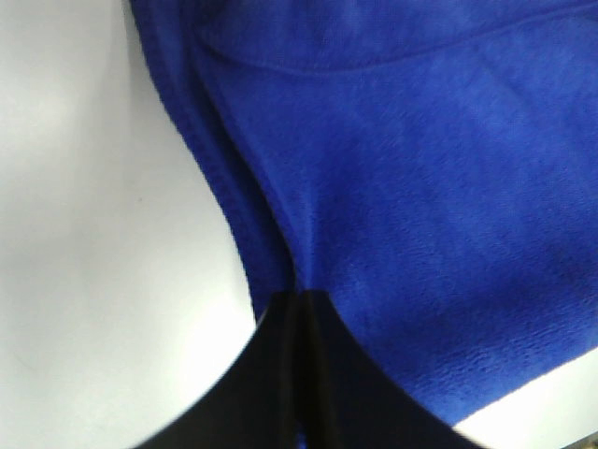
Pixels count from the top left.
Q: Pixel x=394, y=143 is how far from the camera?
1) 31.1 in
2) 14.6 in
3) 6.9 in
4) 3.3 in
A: 3)
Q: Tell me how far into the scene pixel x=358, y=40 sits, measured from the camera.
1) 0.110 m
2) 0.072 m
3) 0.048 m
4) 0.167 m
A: 4)
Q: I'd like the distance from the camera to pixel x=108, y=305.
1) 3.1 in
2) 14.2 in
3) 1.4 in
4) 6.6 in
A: 4)
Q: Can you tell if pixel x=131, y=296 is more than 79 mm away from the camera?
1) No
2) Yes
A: 2)
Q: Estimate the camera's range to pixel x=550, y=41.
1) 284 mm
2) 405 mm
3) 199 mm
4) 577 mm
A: 3)
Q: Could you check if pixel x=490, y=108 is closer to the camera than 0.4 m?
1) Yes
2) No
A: 1)
